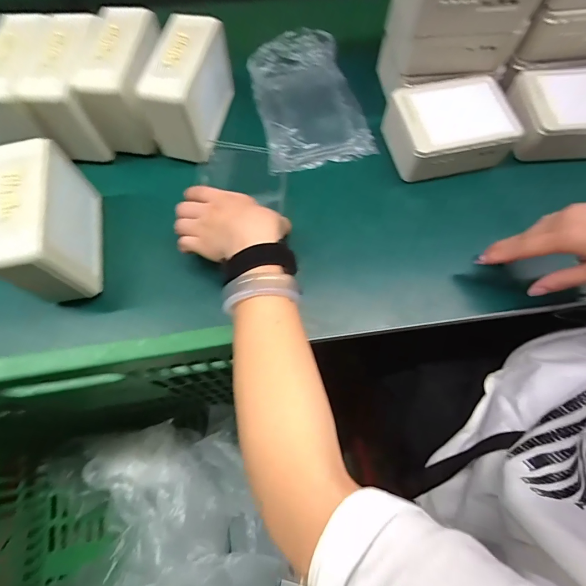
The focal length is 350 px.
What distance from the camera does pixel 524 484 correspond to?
0.295 meters

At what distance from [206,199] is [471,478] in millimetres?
445

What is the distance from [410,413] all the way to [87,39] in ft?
2.027

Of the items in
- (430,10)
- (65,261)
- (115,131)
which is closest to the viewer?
(65,261)

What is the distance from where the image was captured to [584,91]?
43.2 centimetres

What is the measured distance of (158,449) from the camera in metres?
0.539

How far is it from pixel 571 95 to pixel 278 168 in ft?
1.228

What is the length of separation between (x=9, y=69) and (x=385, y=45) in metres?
0.453

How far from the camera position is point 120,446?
56.0cm

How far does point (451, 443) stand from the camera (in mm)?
451

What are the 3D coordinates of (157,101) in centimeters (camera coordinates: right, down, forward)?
(-14.5, -20.6, 37.4)

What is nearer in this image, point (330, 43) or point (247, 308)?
point (247, 308)

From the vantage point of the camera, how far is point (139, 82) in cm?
37.4

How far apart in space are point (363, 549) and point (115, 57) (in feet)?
1.650

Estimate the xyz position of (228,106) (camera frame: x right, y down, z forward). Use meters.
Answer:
(-0.093, -0.271, 0.504)

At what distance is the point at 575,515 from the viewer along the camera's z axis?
9.66 inches

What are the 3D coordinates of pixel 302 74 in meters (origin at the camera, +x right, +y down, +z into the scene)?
(0.014, -0.321, 0.510)

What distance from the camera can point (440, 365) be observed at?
0.492m

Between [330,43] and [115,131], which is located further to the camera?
[330,43]

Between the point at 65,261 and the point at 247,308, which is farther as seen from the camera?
the point at 65,261

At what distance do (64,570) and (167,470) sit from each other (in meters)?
0.232

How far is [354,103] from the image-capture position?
0.497 m

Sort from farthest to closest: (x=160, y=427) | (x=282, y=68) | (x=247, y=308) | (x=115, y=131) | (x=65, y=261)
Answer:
(x=160, y=427) → (x=282, y=68) → (x=115, y=131) → (x=65, y=261) → (x=247, y=308)
